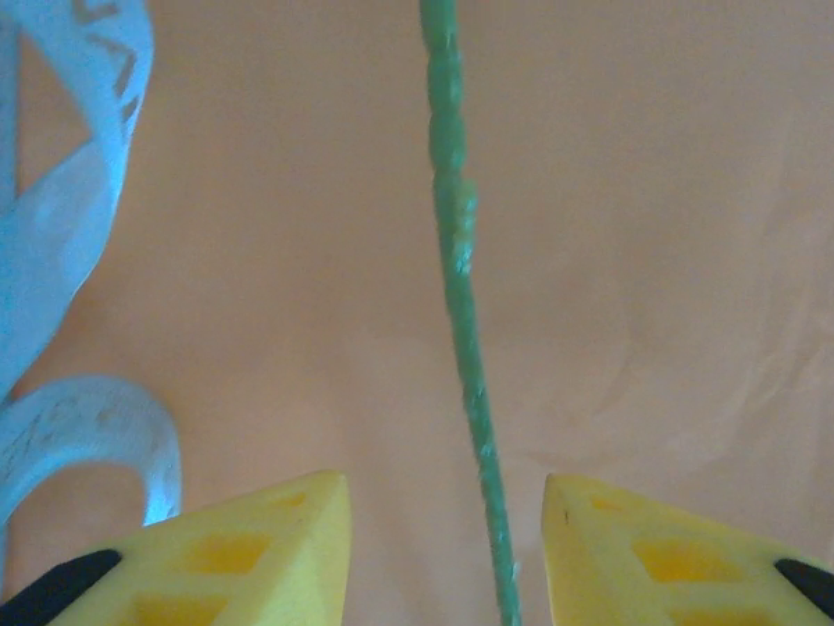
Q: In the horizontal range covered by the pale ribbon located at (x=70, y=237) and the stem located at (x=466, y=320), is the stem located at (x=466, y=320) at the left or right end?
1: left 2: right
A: 2
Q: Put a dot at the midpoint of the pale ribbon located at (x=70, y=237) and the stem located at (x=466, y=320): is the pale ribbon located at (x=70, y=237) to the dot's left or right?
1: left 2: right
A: 1
